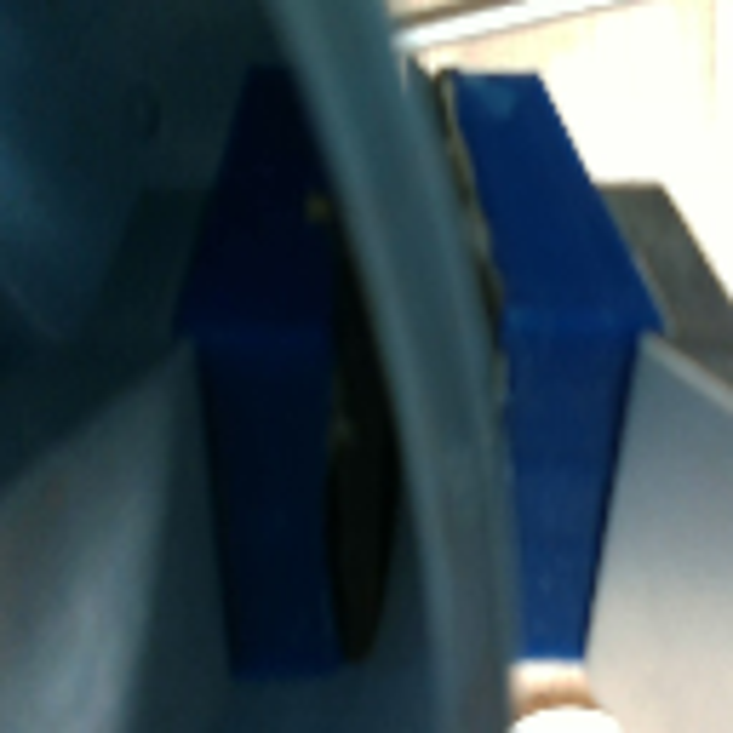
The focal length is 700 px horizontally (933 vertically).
Estimate the camera's range to point (690, 203). Use millimeters. Tell me briefly.
The camera is separated from point (690, 203) by 619 mm.
What's the length of the vector from point (478, 48) to point (712, 117) in millimeters? Tell me briefly.
Point (478, 48) and point (712, 117) sit about 200 mm from each other.
Is point (420, 37) at less than 290 mm from the camera?
no
What's the distance to point (575, 42) from the camera position in millimeters? Tell me briefly.
In camera coordinates, point (575, 42) has a depth of 596 mm.
